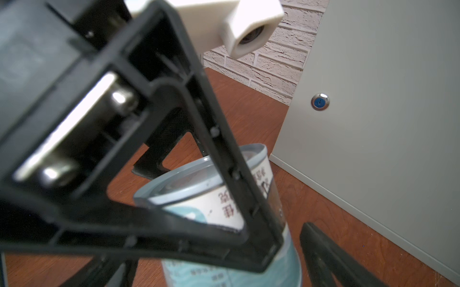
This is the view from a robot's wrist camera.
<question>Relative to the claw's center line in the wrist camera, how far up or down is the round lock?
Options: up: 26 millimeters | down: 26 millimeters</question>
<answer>up: 26 millimeters</answer>
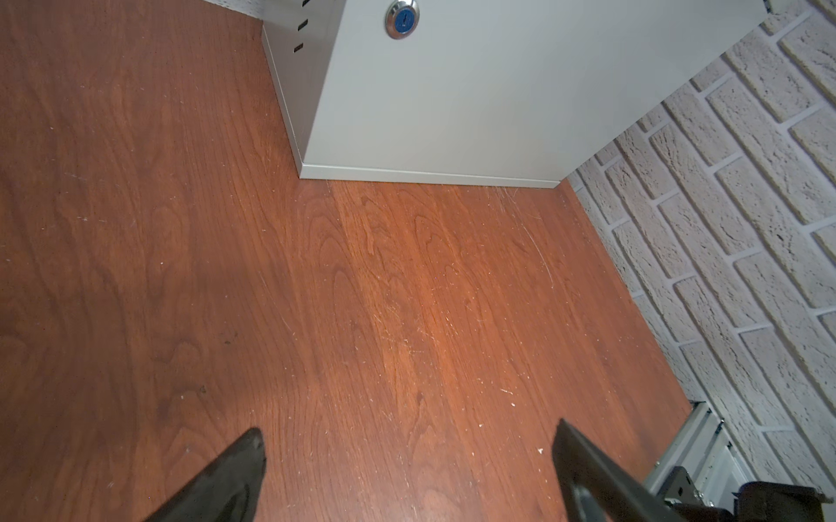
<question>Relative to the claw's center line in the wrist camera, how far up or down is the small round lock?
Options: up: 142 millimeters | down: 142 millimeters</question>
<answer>up: 142 millimeters</answer>
